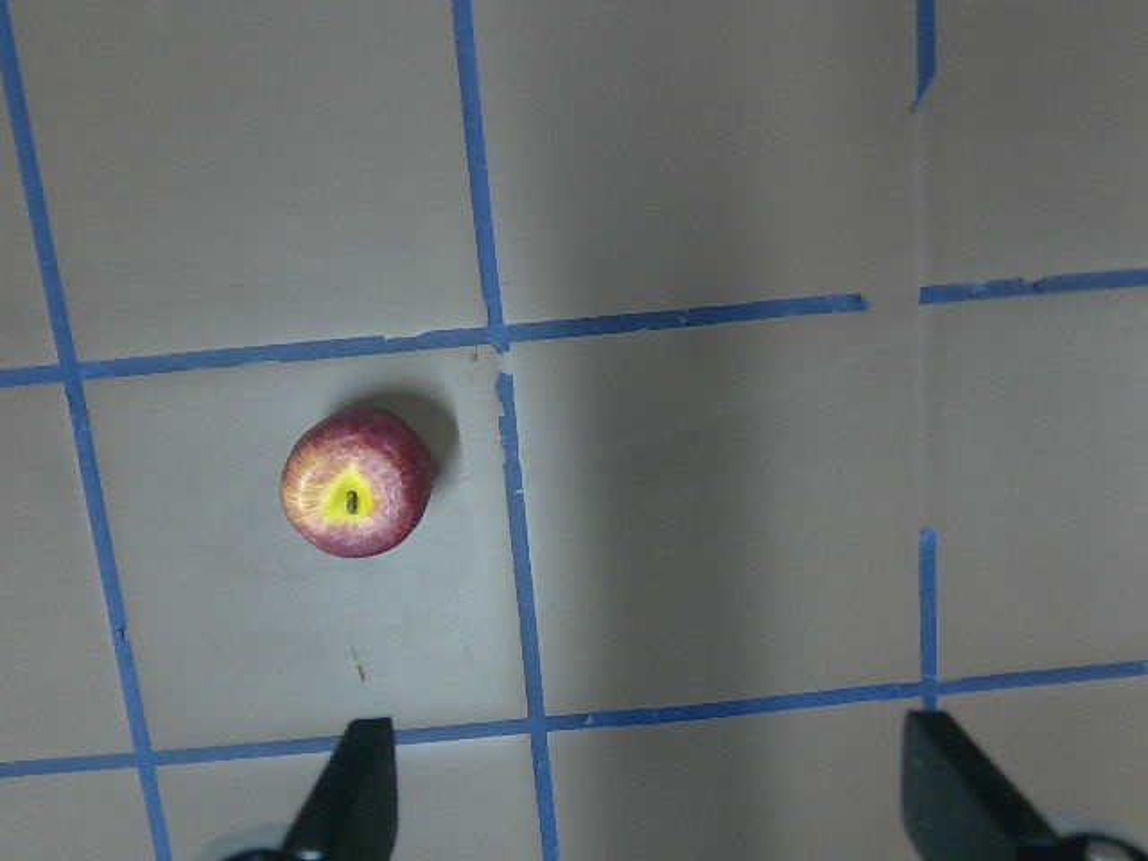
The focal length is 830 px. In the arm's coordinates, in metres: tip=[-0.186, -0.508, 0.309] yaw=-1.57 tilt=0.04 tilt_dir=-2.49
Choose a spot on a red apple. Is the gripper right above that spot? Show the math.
Red apple: pixel (356, 481)
Going straight down, the gripper lands at: (590, 453)
Gap right in the picture ≈ -0.118 m
Gap up in the picture ≈ 0.000 m
Picture right, in the arm's axes = (cos(yaw), sin(yaw)) = (cos(-1.57), sin(-1.57)) = (0.001, -1.000)
Picture up, in the arm's axes = (-sin(yaw), cos(yaw)) = (1.000, 0.001)
Move = gap right · picture right + gap up · picture up = -0.118 · (0.001, -1.000) + 0.000 · (1.000, 0.001) = (0.000, 0.118) m
Target = tip + move = (-0.186, -0.508) + (0.000, 0.118) = (-0.186, -0.390) m
Distance to move = √(0.000² + 0.118²) = 0.118 m
Lined up (within 0.02 m)? 0.118 ≥ 0.02, so no
